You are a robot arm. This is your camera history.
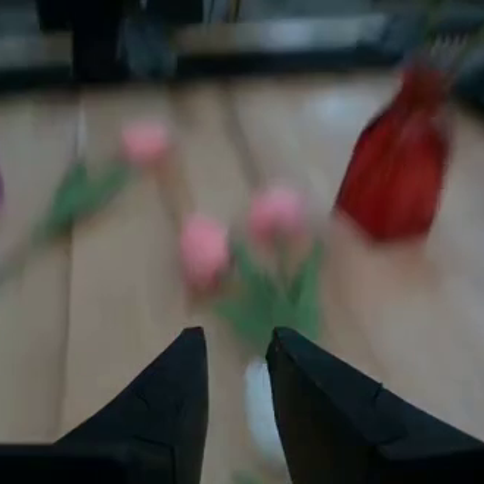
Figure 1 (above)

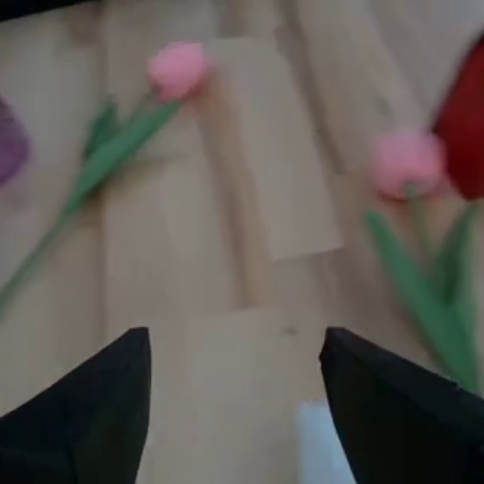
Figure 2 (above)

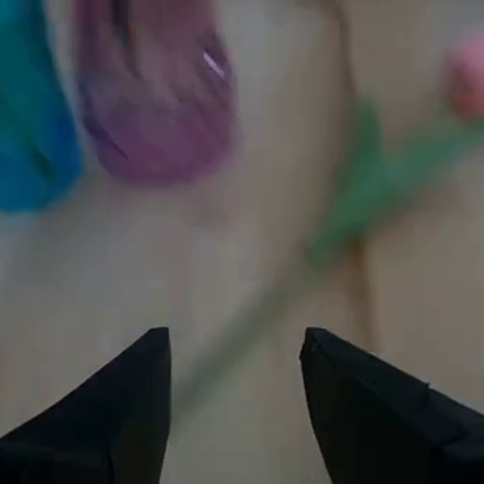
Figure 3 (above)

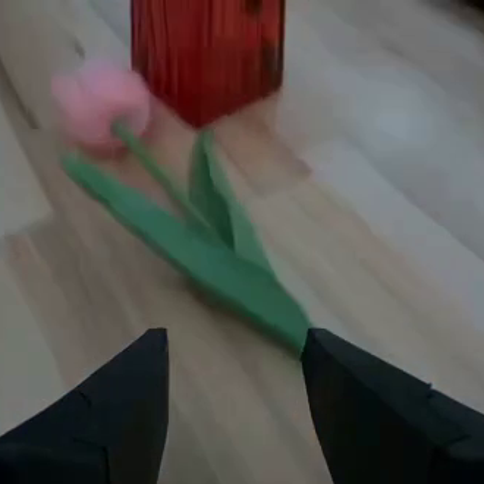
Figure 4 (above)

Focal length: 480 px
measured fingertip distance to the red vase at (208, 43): 12.3 cm.
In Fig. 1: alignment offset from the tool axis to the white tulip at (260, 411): 2.1 cm right, 9.4 cm down.
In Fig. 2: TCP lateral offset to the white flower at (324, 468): 4.3 cm right.
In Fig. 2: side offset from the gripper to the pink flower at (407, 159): 9.8 cm right.
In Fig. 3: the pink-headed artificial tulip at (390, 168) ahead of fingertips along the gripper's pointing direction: 9.2 cm.
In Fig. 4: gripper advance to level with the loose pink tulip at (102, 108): 9.5 cm.
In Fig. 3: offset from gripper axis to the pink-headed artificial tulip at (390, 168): 6.5 cm right, 2.6 cm up.
